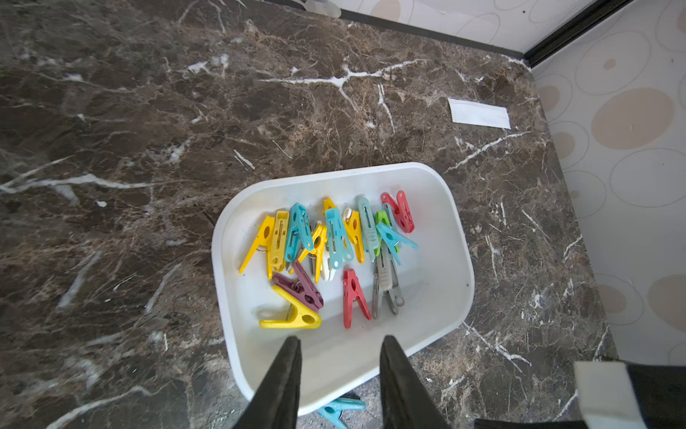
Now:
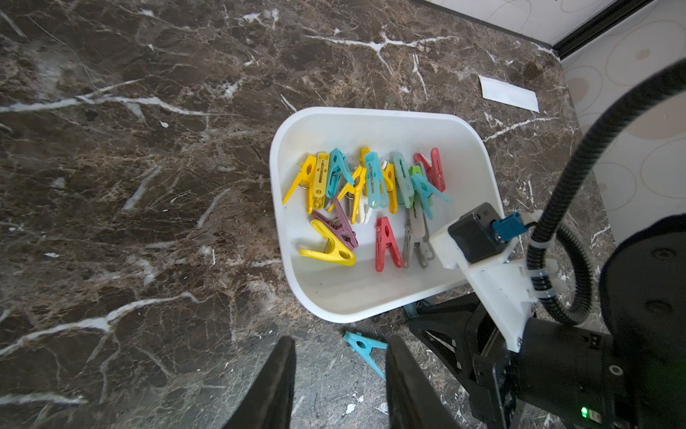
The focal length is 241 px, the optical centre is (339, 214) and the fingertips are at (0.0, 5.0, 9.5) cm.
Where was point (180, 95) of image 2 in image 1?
[119, 168]
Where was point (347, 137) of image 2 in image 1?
[307, 192]
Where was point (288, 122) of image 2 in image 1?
[236, 199]
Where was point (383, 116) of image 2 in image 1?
[340, 177]
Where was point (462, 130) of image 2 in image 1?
[424, 174]
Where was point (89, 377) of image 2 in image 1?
out of view
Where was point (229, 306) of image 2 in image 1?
[186, 392]
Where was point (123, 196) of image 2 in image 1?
[57, 293]
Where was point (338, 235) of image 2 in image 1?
[301, 298]
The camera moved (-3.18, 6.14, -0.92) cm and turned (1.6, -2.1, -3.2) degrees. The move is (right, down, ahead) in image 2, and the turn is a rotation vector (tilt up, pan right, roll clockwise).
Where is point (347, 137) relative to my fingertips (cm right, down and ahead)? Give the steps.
Same point in image 1: (307, 192)
Lens distortion: small
Without the rotation = (307, 192) rotated by (-1.6, 2.1, 3.2) degrees = (317, 197)
Parallax in y = 197 - 137 = 60 px
Pixels from centre = 197 - 214 = -17 px
Depth = (focal length · move down - pixels from centre · move ahead) / parallax = (241 · 6.14 - (-17) · (-0.92)) / 60 = (1479.74 - 15.64) / 60 = 1464.1 / 60 = 24.4 cm
Right of the camera ≈ 0.8 cm
Down from the camera ≈ -7.3 cm
Offset = (right, down, depth) - fingertips = (0.8, -7.3, 24.4) - (0.0, 5.0, 9.5) = (0.8, -12.3, 14.9) cm
Between the fingers? no
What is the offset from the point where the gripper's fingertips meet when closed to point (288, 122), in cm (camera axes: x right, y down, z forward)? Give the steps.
Same point in image 1: (236, 199)
Lens distortion: small
Without the rotation = (236, 199) rotated by (-1.6, 2.1, 3.2) degrees = (247, 201)
Parallax in y = 201 - 122 = 79 px
Pixels from centre = 201 - 214 = -13 px
Depth = (focal length · move down - pixels from centre · move ahead) / parallax = (241 · 6.14 - (-13) · (-0.92)) / 79 = (1479.74 - 11.96) / 79 = 1467.78 / 79 = 18.6 cm
Right of the camera ≈ -4.0 cm
Down from the camera ≈ -6.7 cm
Offset = (right, down, depth) - fingertips = (-4.0, -6.7, 18.6) - (0.0, 5.0, 9.5) = (-4.0, -11.7, 9.1) cm
Between the fingers? no
